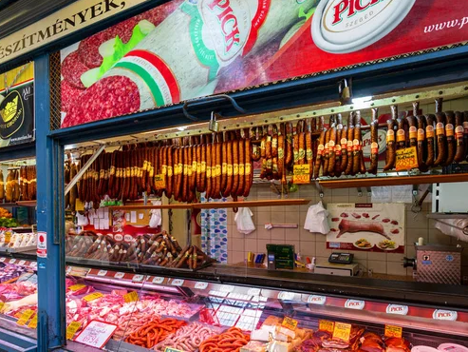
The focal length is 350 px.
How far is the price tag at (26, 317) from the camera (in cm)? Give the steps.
Edges: (31, 309), (19, 324)
Physical size ≈ 17.5 cm
Size in pixels = √((31 − 19)² + (324 − 309)²) = 19 px
Distance = focal length × physical size / size in pixels = 350 × 17.5 / 19 = 322.4 cm
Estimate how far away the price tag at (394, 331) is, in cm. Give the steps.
Edges: (383, 331), (402, 331)
Physical size ≈ 12.4 cm
Size in pixels = 402 − 383 = 19 px
Distance = focal length × physical size / size in pixels = 350 × 12.4 / 19 = 228.4 cm
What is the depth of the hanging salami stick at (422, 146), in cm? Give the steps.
Edges: (421, 114), (422, 171)
Physical size ≈ 37.1 cm
Size in pixels = √((422 − 421)² + (171 − 114)²) = 57 px
Distance = focal length × physical size / size in pixels = 350 × 37.1 / 57 = 227.8 cm
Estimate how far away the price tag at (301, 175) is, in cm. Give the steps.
Edges: (302, 163), (301, 184)
Physical size ≈ 14.9 cm
Size in pixels = √((302 − 301)² + (184 − 163)²) = 21 px
Distance = focal length × physical size / size in pixels = 350 × 14.9 / 21 = 248.3 cm
